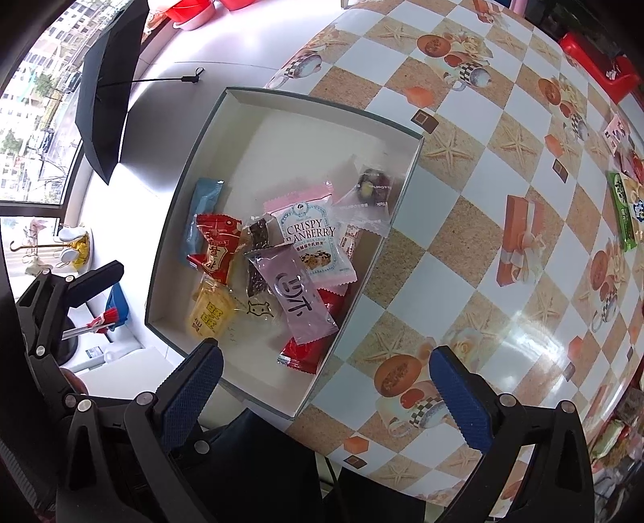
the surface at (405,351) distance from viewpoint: 22.2 centimeters
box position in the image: (322,108)
